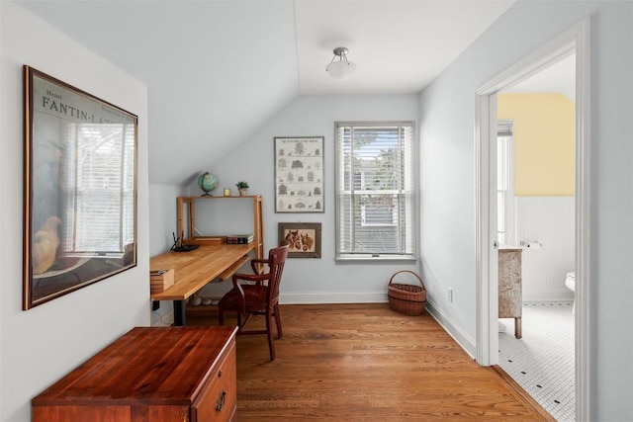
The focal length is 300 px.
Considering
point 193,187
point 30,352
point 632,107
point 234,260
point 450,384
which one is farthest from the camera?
point 193,187

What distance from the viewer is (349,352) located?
2451 mm

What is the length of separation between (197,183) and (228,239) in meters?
0.77

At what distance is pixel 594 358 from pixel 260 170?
3.08 metres

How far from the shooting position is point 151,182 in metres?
2.67

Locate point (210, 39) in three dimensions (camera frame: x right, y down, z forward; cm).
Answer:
(-58, -94, 167)

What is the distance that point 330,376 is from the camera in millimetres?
2141

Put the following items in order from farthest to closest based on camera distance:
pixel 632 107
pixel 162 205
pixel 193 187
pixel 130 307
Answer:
pixel 193 187 > pixel 162 205 > pixel 130 307 > pixel 632 107

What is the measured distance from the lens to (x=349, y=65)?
236 centimetres

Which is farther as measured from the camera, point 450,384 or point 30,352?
point 450,384

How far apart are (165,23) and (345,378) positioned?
2.32 metres

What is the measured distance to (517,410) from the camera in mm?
1796

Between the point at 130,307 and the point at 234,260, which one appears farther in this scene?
the point at 234,260

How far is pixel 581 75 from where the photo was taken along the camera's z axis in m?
1.37

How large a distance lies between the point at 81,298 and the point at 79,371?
9.8 inches

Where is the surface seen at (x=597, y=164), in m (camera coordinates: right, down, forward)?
(1.22, -0.20, 1.31)

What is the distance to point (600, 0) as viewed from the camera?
4.25 feet

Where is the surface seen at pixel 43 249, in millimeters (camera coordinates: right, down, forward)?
(-859, 121, 955)

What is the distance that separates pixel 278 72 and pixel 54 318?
7.45 feet

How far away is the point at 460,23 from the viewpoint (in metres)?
2.09

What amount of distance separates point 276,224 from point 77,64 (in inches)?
101

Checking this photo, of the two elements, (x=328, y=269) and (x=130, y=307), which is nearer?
(x=130, y=307)

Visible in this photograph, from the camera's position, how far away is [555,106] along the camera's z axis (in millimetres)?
3516
